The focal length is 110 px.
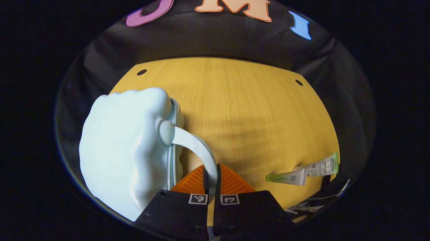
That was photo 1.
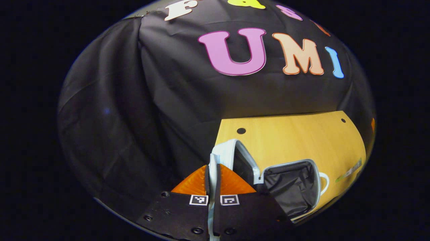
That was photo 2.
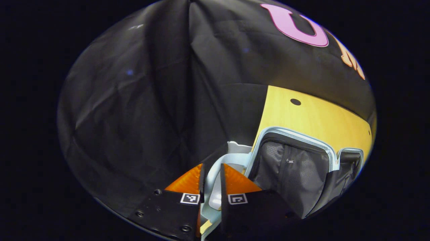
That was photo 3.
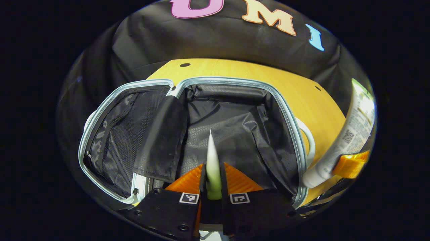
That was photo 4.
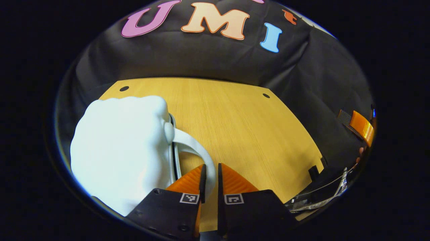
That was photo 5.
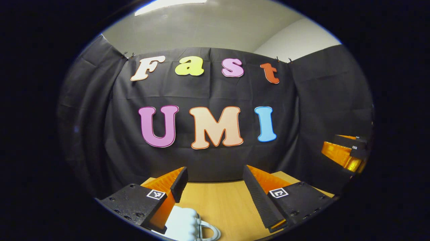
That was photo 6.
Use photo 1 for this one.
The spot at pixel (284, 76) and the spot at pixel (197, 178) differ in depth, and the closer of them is the spot at pixel (197, 178).
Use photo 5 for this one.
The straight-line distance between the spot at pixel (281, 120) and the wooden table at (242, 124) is 26.8 cm.
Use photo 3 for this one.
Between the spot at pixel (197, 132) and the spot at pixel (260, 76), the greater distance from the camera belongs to the spot at pixel (197, 132).
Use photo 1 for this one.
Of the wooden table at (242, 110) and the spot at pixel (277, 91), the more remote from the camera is the spot at pixel (277, 91).
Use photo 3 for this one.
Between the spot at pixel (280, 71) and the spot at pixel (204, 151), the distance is 70.6 cm.
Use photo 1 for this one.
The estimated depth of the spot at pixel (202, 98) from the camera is 33.6 cm.
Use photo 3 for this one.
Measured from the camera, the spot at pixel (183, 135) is 50.6 cm away.
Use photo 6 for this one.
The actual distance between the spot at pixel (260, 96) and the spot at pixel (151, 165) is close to 105.7 cm.
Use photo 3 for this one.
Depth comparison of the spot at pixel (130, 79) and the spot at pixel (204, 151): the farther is the spot at pixel (204, 151).
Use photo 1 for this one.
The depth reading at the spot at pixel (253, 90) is 37.4 cm.
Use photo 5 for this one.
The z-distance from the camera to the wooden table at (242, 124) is 38.5 cm.
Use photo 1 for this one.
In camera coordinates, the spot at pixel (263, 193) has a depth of 6.3 cm.
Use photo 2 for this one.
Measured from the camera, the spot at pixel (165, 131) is 68.1 cm away.
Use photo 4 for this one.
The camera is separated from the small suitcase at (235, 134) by 20.4 cm.
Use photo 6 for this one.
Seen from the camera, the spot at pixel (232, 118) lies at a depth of 73.4 cm.
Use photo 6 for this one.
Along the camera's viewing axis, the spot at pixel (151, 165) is 63.8 cm out.
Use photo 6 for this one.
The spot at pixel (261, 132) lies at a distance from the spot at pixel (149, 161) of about 85.8 cm.
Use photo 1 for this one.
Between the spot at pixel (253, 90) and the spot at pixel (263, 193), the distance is 38.6 cm.
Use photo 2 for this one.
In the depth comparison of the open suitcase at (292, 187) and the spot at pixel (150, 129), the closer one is the open suitcase at (292, 187).
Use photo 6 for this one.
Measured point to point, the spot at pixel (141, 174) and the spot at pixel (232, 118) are 88.9 cm apart.
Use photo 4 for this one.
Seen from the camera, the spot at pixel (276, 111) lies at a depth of 19.7 cm.
